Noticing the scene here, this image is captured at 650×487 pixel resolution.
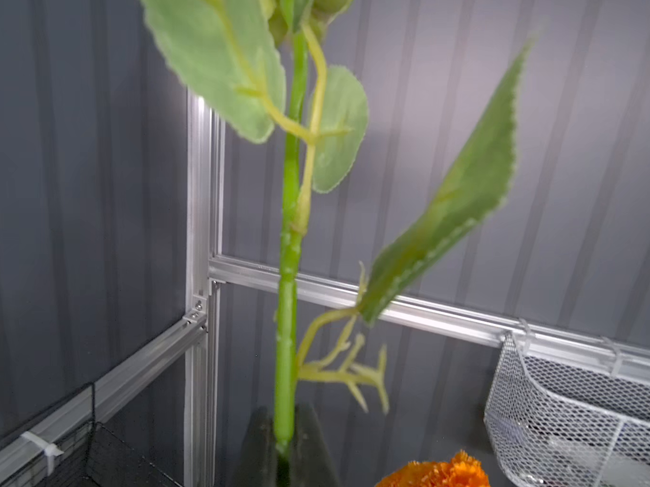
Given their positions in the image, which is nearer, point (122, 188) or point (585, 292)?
point (122, 188)

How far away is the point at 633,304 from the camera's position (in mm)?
405

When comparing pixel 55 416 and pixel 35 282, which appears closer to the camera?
pixel 35 282

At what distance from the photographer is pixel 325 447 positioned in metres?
0.077

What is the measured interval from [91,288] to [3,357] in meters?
0.094

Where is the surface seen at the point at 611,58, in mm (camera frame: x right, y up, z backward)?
(275, 171, -359)

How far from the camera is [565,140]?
381 mm

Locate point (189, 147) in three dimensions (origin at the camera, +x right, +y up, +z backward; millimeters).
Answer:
(-197, 129, -437)

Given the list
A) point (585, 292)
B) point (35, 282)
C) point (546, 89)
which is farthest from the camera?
point (585, 292)

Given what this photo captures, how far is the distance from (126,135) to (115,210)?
0.081m

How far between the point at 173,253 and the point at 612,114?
1.745 feet

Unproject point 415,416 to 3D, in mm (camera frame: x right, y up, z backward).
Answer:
(127, -238, -501)

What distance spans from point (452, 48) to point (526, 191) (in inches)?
6.70

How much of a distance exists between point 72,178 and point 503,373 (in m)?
0.509

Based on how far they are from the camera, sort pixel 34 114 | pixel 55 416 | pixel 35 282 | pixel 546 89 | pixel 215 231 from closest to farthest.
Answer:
pixel 34 114, pixel 35 282, pixel 55 416, pixel 546 89, pixel 215 231

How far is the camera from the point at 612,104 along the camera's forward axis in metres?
0.367

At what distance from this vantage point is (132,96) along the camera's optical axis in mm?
329

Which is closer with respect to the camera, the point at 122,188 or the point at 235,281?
the point at 122,188

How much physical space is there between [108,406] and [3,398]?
0.362ft

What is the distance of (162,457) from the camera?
19.87 inches

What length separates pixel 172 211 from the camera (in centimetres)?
42.7

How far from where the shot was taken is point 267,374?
538mm

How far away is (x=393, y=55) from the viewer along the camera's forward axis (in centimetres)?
38.9
